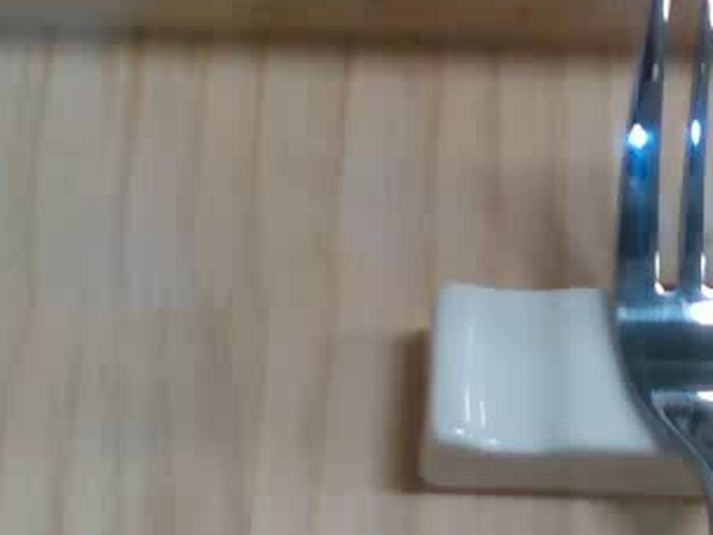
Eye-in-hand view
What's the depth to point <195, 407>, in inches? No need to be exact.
10

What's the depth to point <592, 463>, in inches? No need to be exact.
9

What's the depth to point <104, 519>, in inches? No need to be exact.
9

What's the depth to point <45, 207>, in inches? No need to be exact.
11

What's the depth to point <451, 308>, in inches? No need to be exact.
9

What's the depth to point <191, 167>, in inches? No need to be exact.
11

